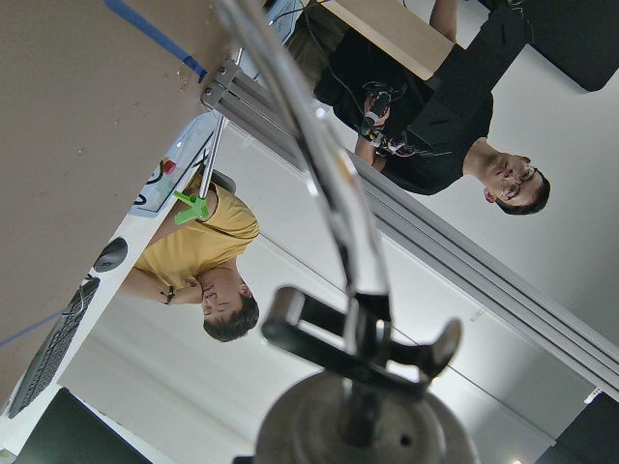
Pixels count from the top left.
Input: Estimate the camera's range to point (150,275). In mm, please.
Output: Approx. 1548 mm.
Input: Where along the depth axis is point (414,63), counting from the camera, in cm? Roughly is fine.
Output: Approx. 121 cm.
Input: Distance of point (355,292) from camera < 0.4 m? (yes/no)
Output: Yes.
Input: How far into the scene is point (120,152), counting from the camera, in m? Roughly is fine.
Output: Approx. 0.49 m.
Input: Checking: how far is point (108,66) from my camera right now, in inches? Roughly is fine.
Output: Approx. 14 in.
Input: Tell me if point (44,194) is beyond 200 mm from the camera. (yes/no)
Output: Yes.
